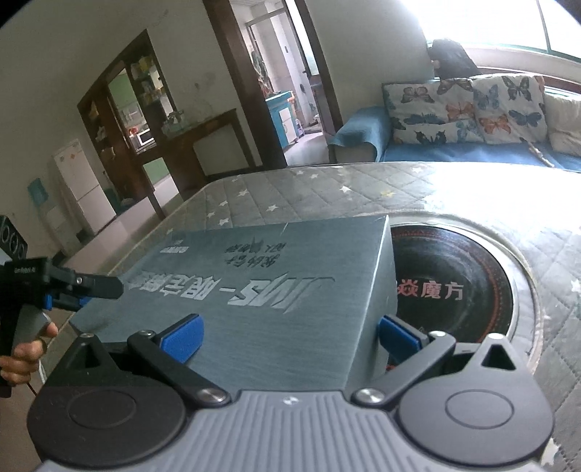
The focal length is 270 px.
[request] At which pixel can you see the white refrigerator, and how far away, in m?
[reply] 84,189, 2.92 meters
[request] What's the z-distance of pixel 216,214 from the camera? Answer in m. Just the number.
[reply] 0.56
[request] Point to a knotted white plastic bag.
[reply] not in frame
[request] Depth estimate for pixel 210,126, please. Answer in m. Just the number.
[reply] 1.96
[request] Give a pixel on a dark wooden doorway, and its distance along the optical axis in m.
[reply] 247,83, 2.04 meters
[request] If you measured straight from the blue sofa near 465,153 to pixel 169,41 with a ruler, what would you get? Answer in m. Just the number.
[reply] 2.72
